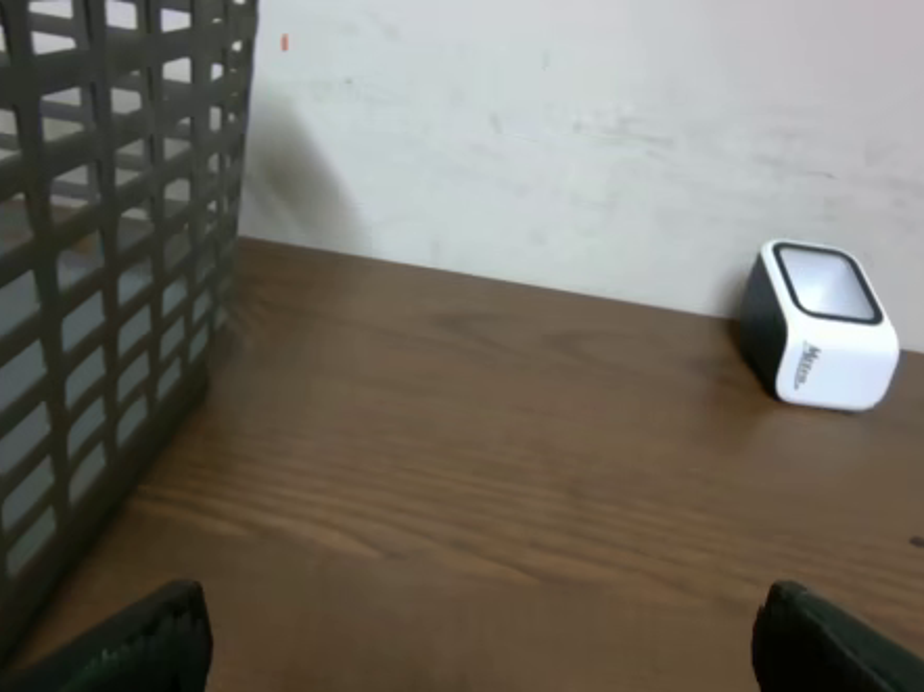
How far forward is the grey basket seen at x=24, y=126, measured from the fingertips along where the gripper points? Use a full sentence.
The forward distance from the fingertips along the gripper's pointing direction to the grey basket seen at x=24, y=126 is 4.6 inches.
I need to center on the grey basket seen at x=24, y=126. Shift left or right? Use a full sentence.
Relative to the end effector, the grey basket seen at x=24, y=126 falls on the left.
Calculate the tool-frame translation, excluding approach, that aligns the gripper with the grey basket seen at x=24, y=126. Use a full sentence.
In gripper coordinates, pointing the fingers straight at the grey basket seen at x=24, y=126 calls for a shift of 4.6 inches to the left and 2.1 inches up.
